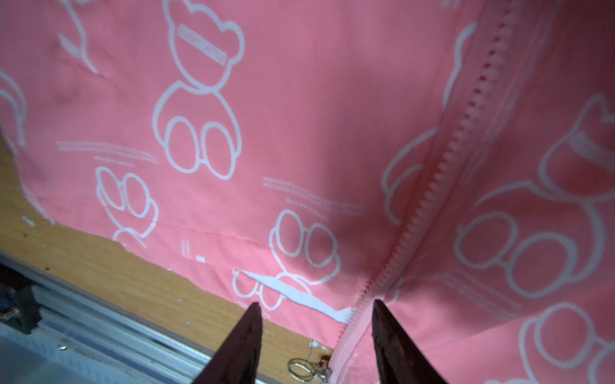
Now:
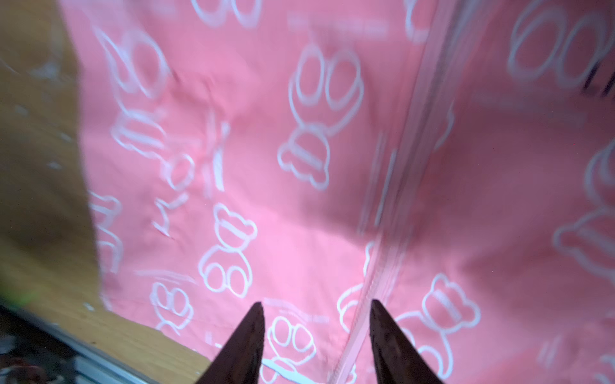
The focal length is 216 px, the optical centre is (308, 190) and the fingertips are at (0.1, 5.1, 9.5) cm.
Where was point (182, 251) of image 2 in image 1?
[124, 102]
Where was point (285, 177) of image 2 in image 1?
out of view
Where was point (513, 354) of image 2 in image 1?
out of view
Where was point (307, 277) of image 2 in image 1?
[335, 134]
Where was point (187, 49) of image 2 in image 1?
out of view
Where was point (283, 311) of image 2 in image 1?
[291, 201]
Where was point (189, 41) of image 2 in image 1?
out of view
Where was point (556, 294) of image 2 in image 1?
out of view
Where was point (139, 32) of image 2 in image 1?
out of view
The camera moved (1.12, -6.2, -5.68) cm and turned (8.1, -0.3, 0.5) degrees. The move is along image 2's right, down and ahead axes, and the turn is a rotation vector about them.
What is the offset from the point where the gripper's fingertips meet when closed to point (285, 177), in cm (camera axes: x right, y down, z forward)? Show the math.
In image 1: out of view, so can't triangulate
Estimated depth ~ 12.9 cm
Right of the camera = (x - centre x) * depth / focal length = (285 - 308) * 12.9 / 216 = -1.4 cm
Down from the camera = (y - centre y) * depth / focal length = (177 - 190) * 12.9 / 216 = -0.8 cm
Offset = (right, down, depth) - fingertips = (-1.4, -0.8, 12.9) - (0.1, 5.1, 9.5) = (-1.5, -5.9, 3.4) cm
Would closing now pinch that exact spot? no
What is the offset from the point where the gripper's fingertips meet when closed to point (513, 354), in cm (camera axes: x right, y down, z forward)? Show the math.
In image 1: out of view, so can't triangulate
Estimated depth ~ 12.2 cm
Right of the camera ~ 11.6 cm
Down from the camera ~ 8.7 cm
Offset = (right, down, depth) - fingertips = (11.6, 8.7, 12.2) - (0.1, 5.1, 9.5) = (11.5, 3.6, 2.7) cm
Would closing now pinch that exact spot? no
